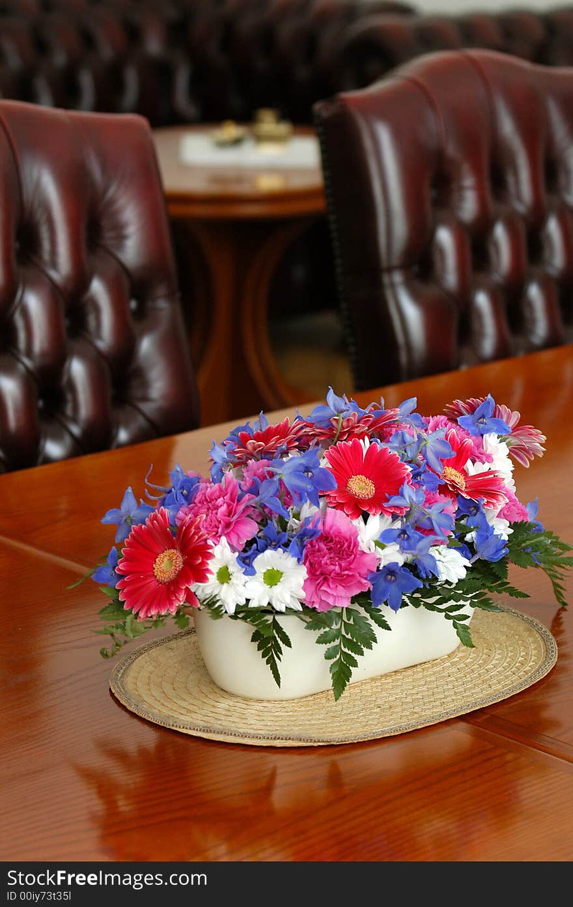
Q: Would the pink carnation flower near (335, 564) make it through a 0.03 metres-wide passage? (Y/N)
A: N
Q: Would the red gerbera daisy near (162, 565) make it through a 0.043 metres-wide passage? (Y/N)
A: N
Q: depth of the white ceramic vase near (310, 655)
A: Estimated at 172.6 centimetres.
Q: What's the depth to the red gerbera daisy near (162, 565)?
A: Around 168.5 centimetres.
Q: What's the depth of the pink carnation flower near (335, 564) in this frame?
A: It's about 166.5 centimetres away.
